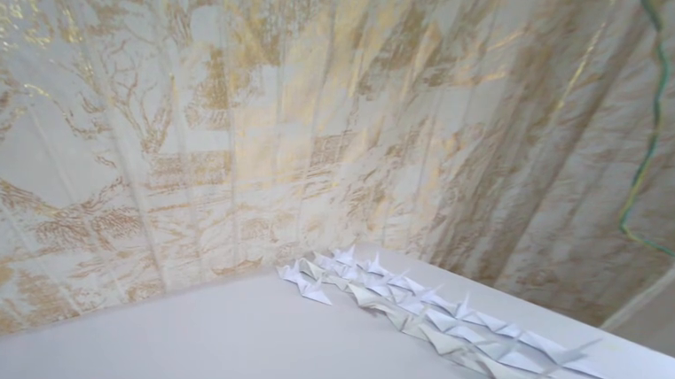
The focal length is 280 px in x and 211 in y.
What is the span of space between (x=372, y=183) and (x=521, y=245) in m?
0.596

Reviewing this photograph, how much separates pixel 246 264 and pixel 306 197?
199mm

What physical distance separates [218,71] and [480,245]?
3.328ft

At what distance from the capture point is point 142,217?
0.302 metres

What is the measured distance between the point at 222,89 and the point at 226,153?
0.292ft

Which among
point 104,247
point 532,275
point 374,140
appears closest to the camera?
point 104,247

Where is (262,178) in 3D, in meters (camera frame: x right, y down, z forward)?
(-0.107, -0.024, 0.412)

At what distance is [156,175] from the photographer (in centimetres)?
30.0

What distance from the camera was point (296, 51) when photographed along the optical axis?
37.7 centimetres

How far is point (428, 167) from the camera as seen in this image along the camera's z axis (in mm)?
732

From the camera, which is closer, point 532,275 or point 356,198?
point 356,198

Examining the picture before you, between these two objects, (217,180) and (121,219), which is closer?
(121,219)

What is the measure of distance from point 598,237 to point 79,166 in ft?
3.681

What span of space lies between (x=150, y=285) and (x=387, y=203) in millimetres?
552

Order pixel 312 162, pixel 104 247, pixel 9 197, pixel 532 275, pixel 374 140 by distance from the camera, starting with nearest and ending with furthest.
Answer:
pixel 9 197 < pixel 104 247 < pixel 312 162 < pixel 374 140 < pixel 532 275

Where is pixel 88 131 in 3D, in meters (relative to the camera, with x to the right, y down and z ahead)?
(-0.241, -0.084, 0.242)

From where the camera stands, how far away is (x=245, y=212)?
0.418 metres

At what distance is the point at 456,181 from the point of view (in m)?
0.797

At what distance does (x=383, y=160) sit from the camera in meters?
0.629

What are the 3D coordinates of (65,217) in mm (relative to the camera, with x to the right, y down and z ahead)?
(-296, 31, 239)

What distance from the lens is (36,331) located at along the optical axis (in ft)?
0.788

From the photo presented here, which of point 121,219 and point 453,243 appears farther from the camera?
point 453,243

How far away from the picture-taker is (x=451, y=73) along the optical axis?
0.665 metres
